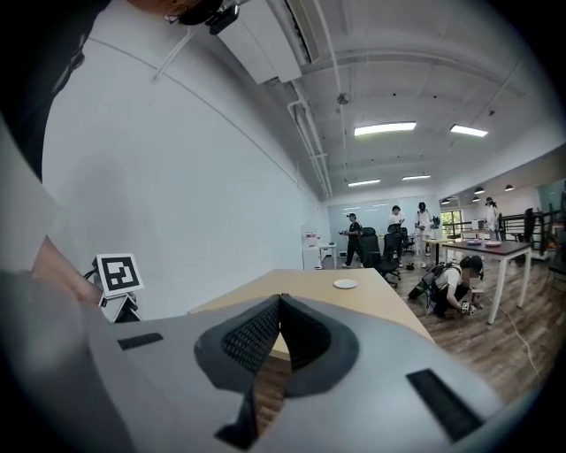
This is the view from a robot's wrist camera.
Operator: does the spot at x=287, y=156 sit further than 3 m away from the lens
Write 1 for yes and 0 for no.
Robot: 0
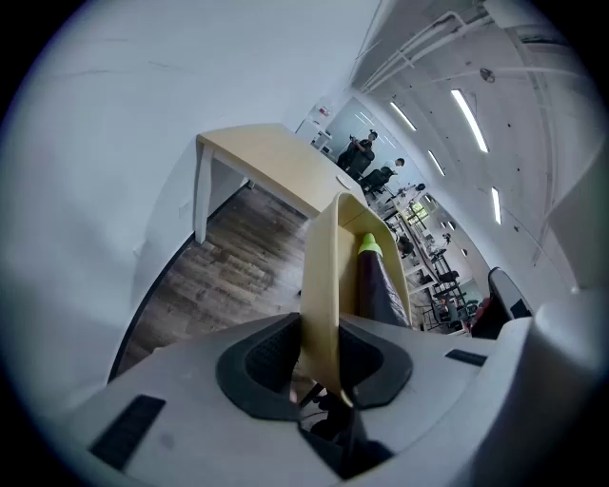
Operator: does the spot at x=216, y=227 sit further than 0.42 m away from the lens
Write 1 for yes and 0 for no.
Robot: 1
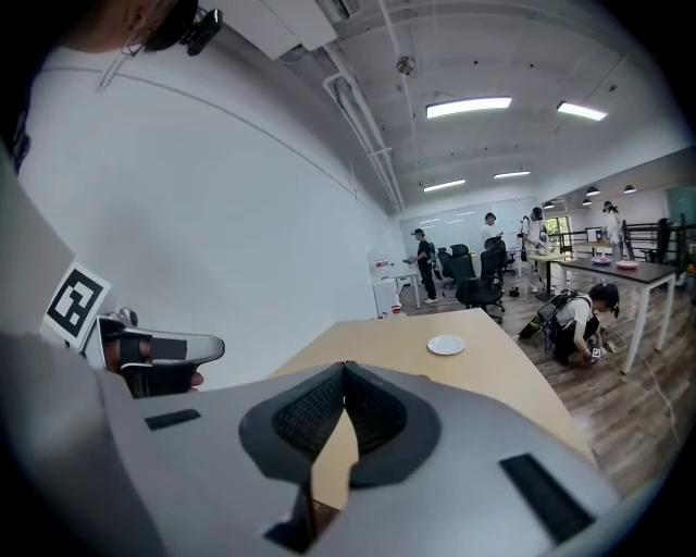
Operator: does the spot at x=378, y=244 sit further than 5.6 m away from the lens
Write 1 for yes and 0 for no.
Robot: 0
